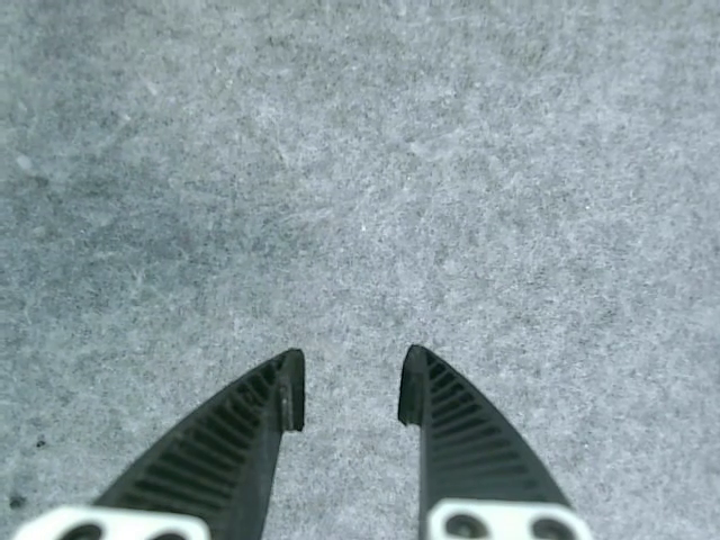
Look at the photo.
Query: Tell me how far into the scene point <492, 34> sits, measured from the camera. (Unit: millimetres) A rough figure will do.
Result: It's about 198 millimeters away.
Query: Can you tell me whether point <435, 519> or point <124, 197> is closer to the camera?
Result: I'd say point <435, 519>.
Query: From the camera, how far is point <532, 173> in millimetres? A rough figure will do.
Result: Point <532, 173> sits about 198 millimeters away.
Query: From this vantage point, how far off is point <237, 128> in millimetres? A rough figure will do.
Result: I'd estimate 200 millimeters.
Query: Work out whether point <668, 189> or point <523, 502> is the more distant one.
Result: Point <668, 189> is the more distant one.
Query: If you measured straight from point <435, 519> to point <492, 34> with a ruler, what would you get in millimetres? A rough figure will do.
Result: Straight line: 182 millimeters.
